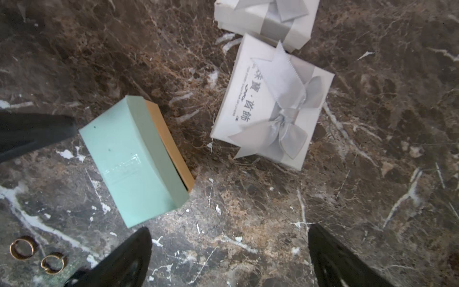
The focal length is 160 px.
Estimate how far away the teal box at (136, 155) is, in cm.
10.6
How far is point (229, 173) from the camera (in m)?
0.157
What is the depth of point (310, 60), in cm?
15.5
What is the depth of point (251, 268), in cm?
16.7
